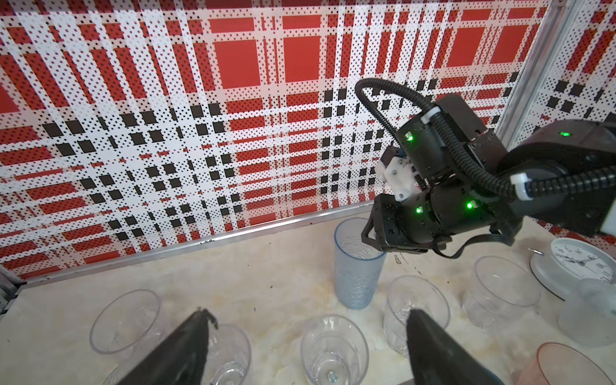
Point column 55, row 246 has a depth from the camera of 0.497 m.
In this photo, of point column 34, row 370 and point column 385, row 200, the more distant one is point column 34, row 370.
Comparing point column 562, row 47 with point column 116, row 314, the object at greater depth is point column 562, row 47.
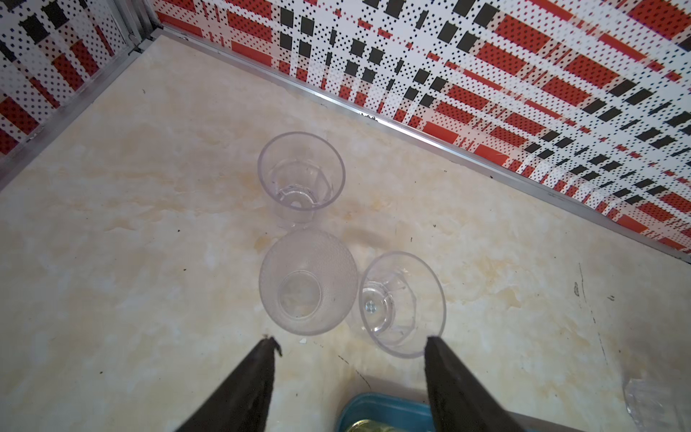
Point column 627, row 243 has a depth from the camera of 0.481 m.
In this photo, of point column 214, row 102 and point column 89, row 139, the more distant one is point column 214, row 102.
Comparing point column 434, row 49 with point column 468, row 391, the object at greater depth is point column 434, row 49.
